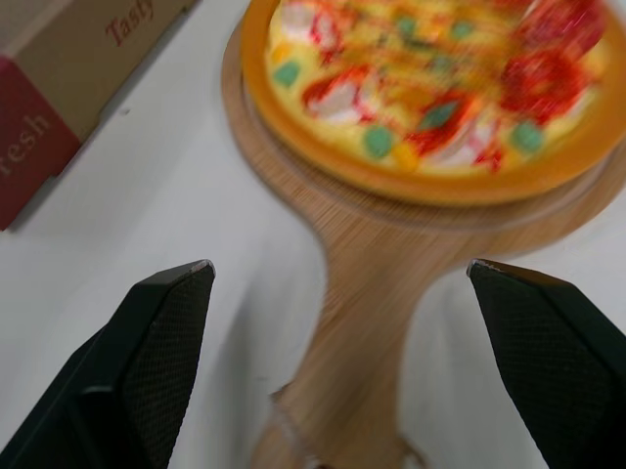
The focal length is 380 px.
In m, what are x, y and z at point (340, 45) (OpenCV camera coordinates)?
(0.012, -0.080, 0.160)

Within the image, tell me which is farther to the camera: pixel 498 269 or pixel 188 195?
pixel 188 195

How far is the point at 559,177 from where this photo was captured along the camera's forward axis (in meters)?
0.132

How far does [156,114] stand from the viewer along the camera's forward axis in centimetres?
18.0

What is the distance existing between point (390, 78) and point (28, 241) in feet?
0.524

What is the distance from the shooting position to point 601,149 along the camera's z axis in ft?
0.448

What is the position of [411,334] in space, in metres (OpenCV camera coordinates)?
(0.035, 0.035, 0.134)

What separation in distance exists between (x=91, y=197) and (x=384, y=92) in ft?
0.423

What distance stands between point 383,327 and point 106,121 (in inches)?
6.10

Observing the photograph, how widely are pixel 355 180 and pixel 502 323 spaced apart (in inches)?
2.64

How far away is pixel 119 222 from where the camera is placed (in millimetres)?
156

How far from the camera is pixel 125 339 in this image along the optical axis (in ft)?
0.205

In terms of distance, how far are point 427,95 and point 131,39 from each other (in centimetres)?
13.8

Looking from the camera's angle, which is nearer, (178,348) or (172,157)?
(178,348)

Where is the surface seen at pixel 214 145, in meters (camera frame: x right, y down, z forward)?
(-0.044, -0.041, 0.172)

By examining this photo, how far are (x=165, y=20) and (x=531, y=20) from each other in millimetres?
173

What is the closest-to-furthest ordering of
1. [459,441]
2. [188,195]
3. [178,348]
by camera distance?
[178,348] < [459,441] < [188,195]

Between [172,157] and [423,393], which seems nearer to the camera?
[423,393]

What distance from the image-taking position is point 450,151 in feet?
0.437

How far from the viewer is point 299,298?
14.2 centimetres

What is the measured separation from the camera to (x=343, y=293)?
0.136 m

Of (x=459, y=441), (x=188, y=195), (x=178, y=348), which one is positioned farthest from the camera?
(x=188, y=195)

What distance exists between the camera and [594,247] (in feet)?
0.485
